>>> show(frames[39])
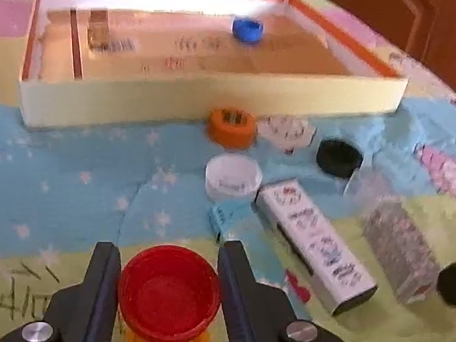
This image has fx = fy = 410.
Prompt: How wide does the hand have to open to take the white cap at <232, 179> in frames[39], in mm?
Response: 31

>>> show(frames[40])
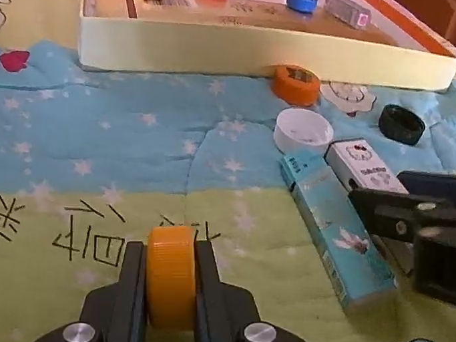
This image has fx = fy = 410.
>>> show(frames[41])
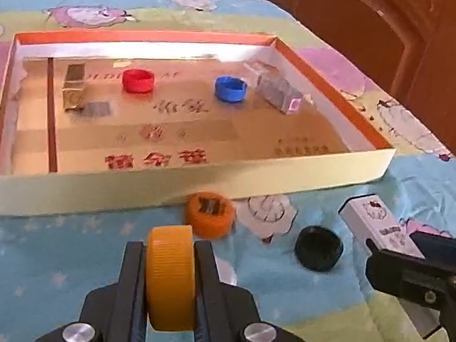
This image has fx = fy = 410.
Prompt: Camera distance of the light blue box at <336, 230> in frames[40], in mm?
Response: 152

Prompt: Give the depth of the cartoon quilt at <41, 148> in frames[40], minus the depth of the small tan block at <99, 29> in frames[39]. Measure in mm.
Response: -204

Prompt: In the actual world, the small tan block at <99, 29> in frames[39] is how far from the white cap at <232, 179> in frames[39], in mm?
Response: 235

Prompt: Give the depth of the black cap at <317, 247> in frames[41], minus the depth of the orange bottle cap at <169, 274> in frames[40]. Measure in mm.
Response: 137

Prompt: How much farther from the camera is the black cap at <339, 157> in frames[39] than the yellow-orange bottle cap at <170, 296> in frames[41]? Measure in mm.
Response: 144

